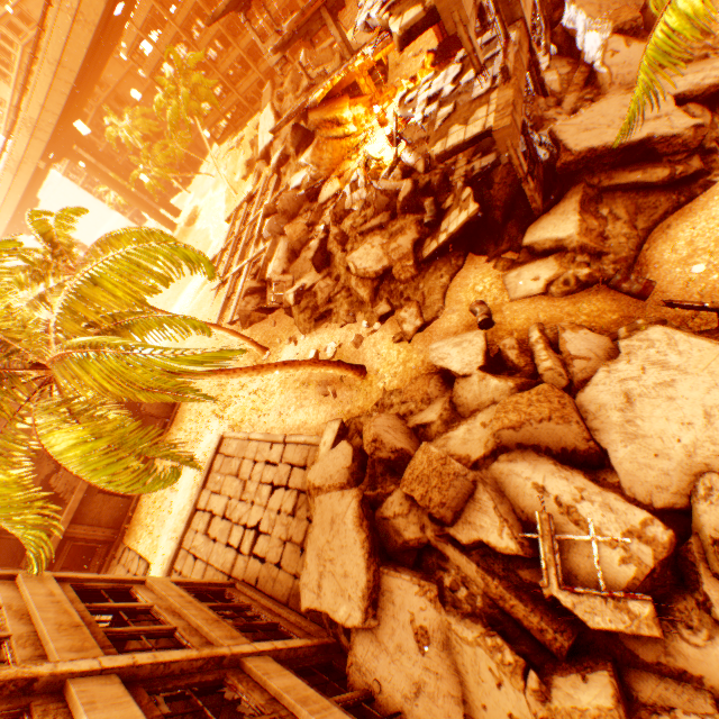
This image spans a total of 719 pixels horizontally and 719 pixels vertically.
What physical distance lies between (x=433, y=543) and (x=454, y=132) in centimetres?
1055

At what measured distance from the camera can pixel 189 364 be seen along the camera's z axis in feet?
22.9

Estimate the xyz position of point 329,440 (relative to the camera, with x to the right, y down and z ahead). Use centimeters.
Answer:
(-103, 281, 1240)

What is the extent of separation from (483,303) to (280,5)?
1899 inches

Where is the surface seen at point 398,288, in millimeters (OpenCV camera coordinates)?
(1527, -2811, 14164)

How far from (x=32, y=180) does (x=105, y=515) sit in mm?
55695

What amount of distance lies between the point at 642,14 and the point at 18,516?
75.9 feet

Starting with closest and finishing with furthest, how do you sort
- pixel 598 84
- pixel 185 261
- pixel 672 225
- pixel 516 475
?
1. pixel 516 475
2. pixel 185 261
3. pixel 672 225
4. pixel 598 84

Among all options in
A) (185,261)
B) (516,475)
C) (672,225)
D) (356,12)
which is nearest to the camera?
(516,475)

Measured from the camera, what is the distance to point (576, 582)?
5.91m

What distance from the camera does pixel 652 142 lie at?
913cm

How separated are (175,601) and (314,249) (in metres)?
14.1

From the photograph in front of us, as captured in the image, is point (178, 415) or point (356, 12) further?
point (356, 12)

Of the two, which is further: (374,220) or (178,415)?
(178,415)

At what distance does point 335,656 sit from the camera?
866 cm

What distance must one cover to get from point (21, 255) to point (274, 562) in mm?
13917

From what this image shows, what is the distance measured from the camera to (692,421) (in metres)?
6.74

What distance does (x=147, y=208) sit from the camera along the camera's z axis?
5747 centimetres

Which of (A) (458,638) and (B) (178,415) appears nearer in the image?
(A) (458,638)

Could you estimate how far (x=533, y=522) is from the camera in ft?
21.8

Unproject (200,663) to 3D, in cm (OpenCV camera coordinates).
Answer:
(-290, 555, 656)

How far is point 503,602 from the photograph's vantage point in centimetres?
650

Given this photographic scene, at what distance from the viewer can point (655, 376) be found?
750 cm
